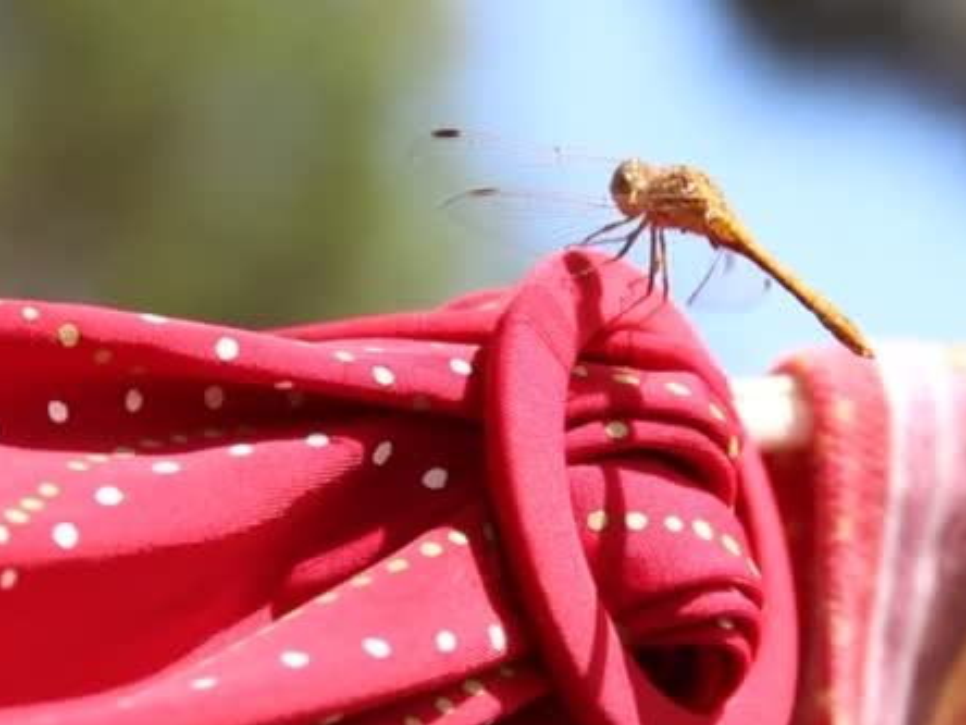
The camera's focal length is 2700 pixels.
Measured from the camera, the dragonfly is 322 mm away.
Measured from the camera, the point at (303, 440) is 285 mm away.
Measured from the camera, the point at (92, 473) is 276 mm away.
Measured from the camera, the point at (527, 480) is 281 mm away.
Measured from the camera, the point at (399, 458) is 290 mm away.
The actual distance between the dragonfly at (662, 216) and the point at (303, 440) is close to 60 mm.
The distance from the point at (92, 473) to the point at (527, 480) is 45 mm.
